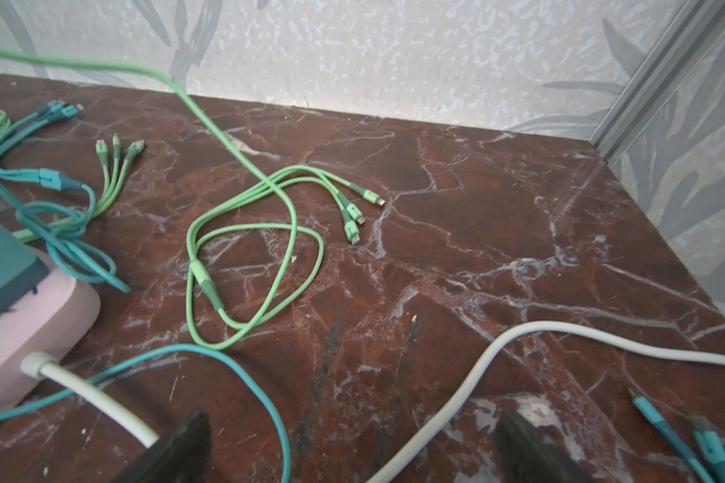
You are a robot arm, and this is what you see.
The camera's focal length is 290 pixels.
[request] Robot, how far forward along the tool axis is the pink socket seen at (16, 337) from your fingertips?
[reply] About 2 in.
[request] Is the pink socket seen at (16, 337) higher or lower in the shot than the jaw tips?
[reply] Higher.
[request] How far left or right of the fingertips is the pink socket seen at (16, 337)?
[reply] Left: 7 in.
